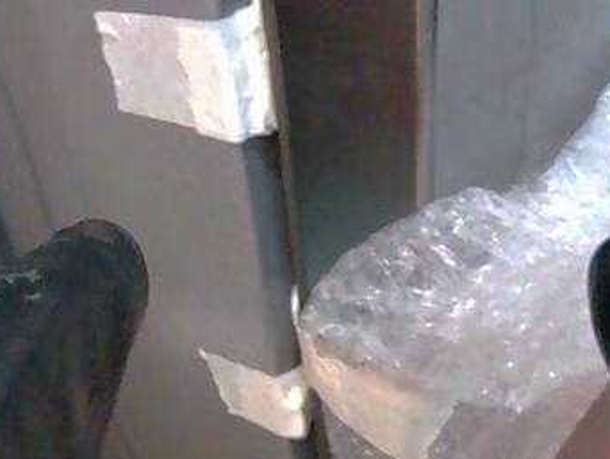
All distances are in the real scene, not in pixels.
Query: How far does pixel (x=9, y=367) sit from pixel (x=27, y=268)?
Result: The estimated distance from pixel (x=9, y=367) to pixel (x=27, y=268) is 1.7 cm.
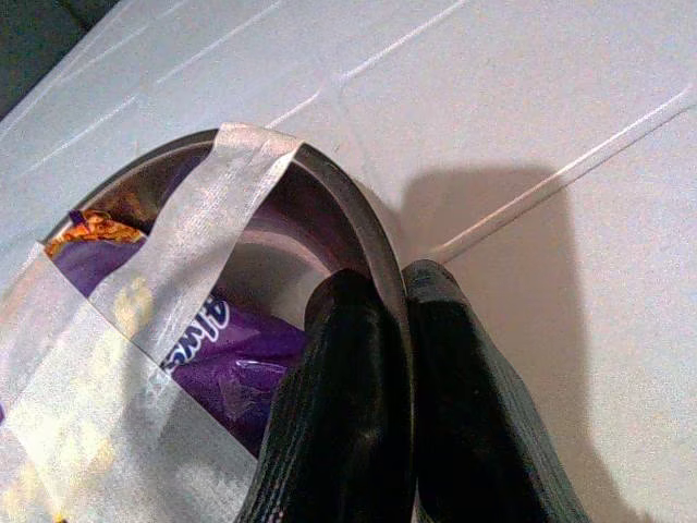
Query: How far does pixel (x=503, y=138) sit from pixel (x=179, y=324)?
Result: The estimated distance from pixel (x=503, y=138) to pixel (x=179, y=324) is 12.4 cm.
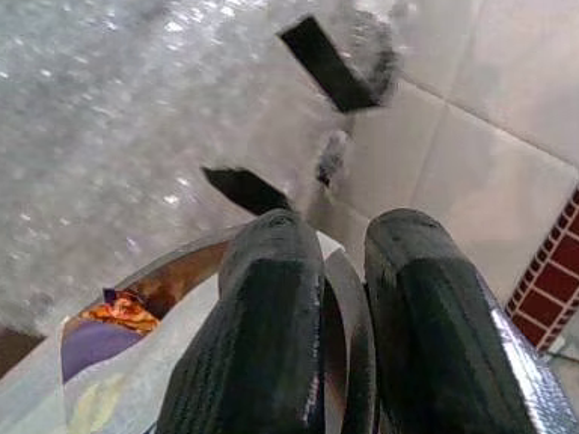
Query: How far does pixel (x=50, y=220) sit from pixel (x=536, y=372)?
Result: The estimated distance from pixel (x=50, y=220) to pixel (x=536, y=372) is 21.8 cm.
